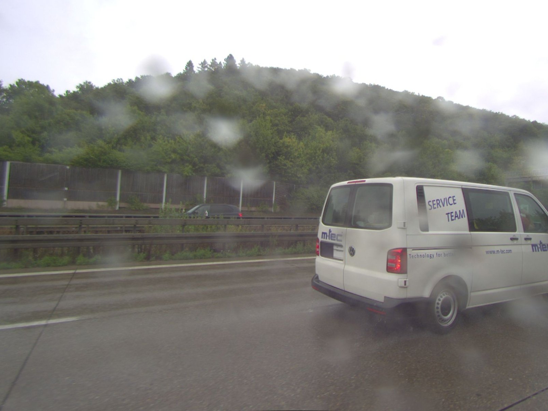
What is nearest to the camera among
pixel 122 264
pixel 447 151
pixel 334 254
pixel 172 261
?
pixel 334 254

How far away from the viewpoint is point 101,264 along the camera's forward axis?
892cm

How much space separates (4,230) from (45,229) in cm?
93

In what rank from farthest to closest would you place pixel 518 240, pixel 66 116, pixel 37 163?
1. pixel 66 116
2. pixel 37 163
3. pixel 518 240

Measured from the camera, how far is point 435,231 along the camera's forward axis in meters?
3.92

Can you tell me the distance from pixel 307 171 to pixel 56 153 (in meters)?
27.7

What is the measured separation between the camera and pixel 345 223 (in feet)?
11.1

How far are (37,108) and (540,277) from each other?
146 ft

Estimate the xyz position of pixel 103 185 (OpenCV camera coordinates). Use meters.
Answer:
(-15.39, -1.78, 31.80)

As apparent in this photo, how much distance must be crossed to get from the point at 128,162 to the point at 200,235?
24.8 meters

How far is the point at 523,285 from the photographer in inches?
187

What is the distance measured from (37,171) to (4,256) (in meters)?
25.1

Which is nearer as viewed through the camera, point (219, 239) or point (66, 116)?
point (219, 239)

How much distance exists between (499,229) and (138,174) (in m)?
32.9

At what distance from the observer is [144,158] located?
110ft

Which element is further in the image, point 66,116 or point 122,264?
point 66,116

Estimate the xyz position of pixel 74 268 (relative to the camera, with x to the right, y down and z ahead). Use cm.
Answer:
(-516, 156, 912)

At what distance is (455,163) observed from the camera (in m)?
60.1

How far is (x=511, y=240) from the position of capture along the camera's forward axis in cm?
464

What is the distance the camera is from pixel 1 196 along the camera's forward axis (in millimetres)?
28653

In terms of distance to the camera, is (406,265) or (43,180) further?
(43,180)

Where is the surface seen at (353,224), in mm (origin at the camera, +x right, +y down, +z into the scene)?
(829, 184, 3435)

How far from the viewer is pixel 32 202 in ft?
96.9
